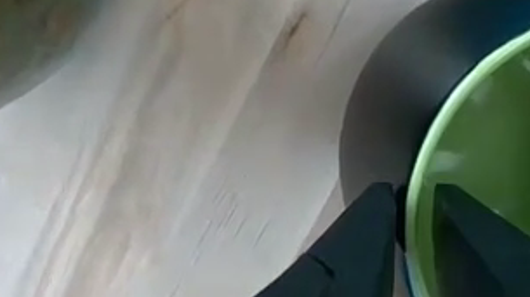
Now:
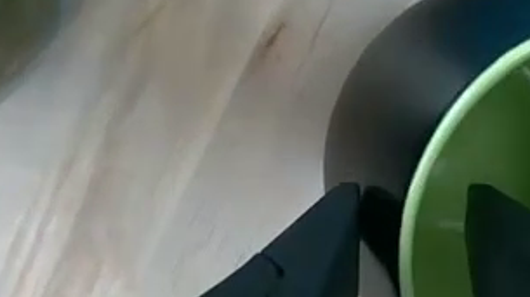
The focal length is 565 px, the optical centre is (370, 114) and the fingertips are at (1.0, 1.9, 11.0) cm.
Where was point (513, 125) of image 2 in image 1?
[516, 115]
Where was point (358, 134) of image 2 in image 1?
[370, 122]
